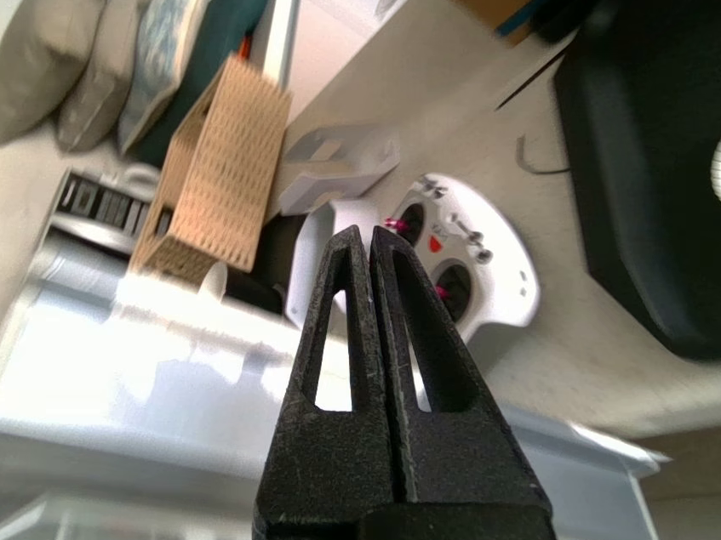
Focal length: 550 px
Of the two, the surface at (523, 236) and the surface at (285, 144), the farther is the surface at (285, 144).
The camera depth at the surface at (287, 138) is 101.0 cm.
In camera coordinates, the surface at (323, 203) has a depth of 69.8 cm.
From the viewpoint of this photo, the surface at (495, 250) is 39.3 cm away.
The actual distance between the surface at (293, 299) and the surface at (312, 248) is close to 7.4 cm.
